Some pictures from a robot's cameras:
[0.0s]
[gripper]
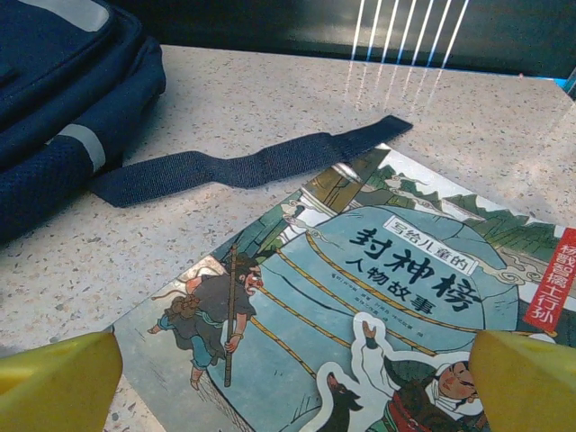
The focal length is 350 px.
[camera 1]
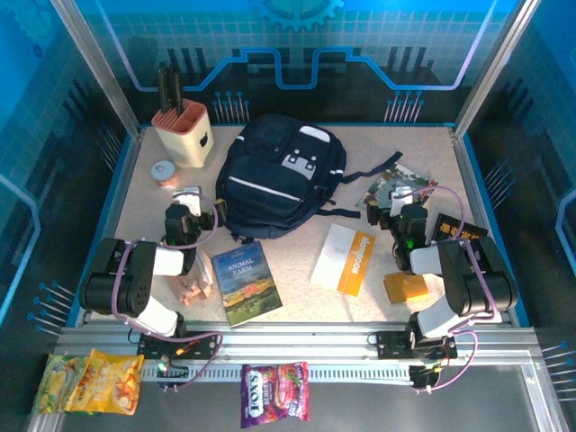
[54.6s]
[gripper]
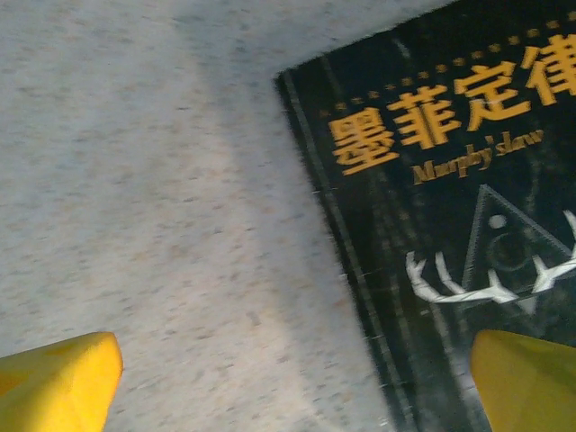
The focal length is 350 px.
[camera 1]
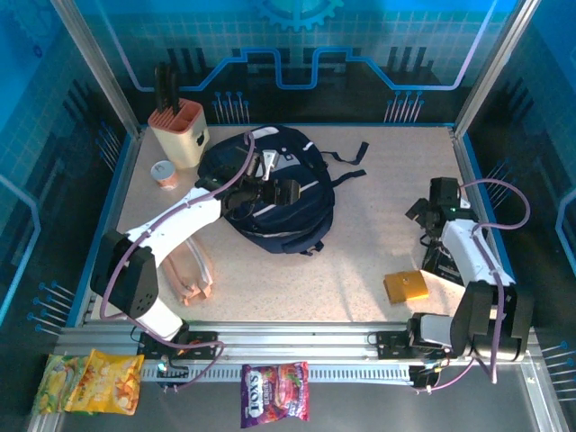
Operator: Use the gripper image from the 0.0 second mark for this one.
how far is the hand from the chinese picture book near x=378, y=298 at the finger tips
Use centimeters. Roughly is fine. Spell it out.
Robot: eleven centimetres
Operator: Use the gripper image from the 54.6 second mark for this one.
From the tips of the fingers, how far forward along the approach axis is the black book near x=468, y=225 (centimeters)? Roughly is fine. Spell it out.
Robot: seven centimetres
